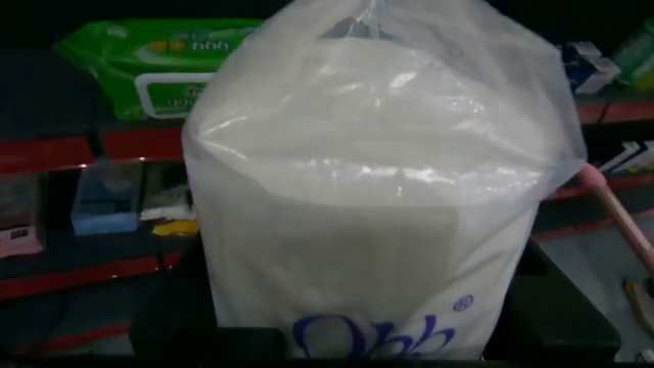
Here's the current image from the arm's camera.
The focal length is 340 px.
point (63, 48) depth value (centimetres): 31.2
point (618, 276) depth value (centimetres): 135.9
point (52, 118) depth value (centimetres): 36.8
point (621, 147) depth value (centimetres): 96.4
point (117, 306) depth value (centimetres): 97.8
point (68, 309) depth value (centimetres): 96.2
